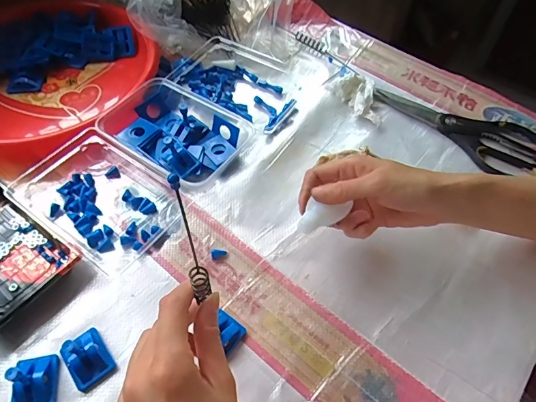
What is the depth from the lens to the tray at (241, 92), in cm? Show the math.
Edge pixels: (181, 59), (288, 119)
Real size parallel to the image plane ≈ 16.7 cm
Apparent size = √((288 - 181)² + (119 - 59)²) = 123 px
Focal length ≈ 400 px
Distance from the camera = focal length × real size / apparent size = 400 × 16.7 / 123 = 54.3 cm
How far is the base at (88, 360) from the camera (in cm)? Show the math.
Edge pixels: (68, 339), (92, 388)
Real size parallel to the image plane ≈ 4.7 cm
Apparent size = √((92 - 68)² + (388 - 339)²) = 55 px
Distance from the camera = focal length × real size / apparent size = 400 × 4.7 / 55 = 34.2 cm
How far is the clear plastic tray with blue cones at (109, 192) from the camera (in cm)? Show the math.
Edge pixels: (39, 163), (153, 245)
Real size parallel to the image plane ≈ 15.5 cm
Apparent size = √((153 - 39)² + (245 - 163)²) = 140 px
Distance from the camera = focal length × real size / apparent size = 400 × 15.5 / 140 = 44.3 cm
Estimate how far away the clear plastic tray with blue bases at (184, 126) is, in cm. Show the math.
Edge pixels: (113, 106), (228, 167)
Real size parallel to the image plane ≈ 15.7 cm
Apparent size = √((228 - 113)² + (167 - 106)²) = 130 px
Distance from the camera = focal length × real size / apparent size = 400 × 15.7 / 130 = 48.3 cm
